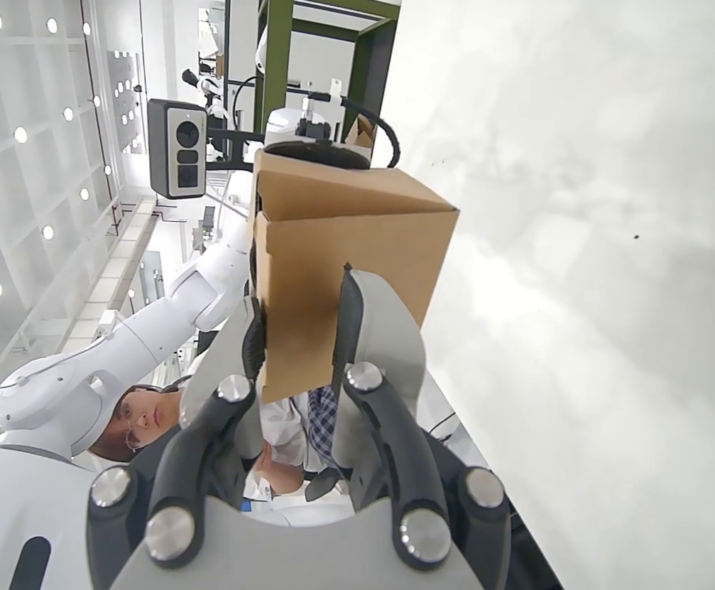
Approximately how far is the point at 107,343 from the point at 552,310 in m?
0.56

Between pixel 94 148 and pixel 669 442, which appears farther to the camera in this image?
pixel 94 148

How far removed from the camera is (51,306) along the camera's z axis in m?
4.46

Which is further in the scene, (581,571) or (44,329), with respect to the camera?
(44,329)

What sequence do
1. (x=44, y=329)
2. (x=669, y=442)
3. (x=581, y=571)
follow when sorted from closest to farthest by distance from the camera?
(x=669, y=442) → (x=581, y=571) → (x=44, y=329)

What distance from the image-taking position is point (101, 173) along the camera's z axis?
5.66 meters

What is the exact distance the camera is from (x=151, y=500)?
58 millimetres

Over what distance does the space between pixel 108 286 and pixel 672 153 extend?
6.70 meters

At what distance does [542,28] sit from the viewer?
28.9 centimetres

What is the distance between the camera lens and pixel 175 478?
6.1 cm

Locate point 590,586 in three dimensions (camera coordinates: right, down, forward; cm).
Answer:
(19.0, 23.5, 26.5)

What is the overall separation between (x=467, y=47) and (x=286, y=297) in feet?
1.30

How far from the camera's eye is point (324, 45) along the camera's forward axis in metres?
0.96

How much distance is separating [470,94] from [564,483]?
0.39 m

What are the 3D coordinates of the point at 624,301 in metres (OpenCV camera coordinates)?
(0.187, 0.004, 0.248)

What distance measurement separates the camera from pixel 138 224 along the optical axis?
5933 millimetres

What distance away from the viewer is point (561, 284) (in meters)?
0.29
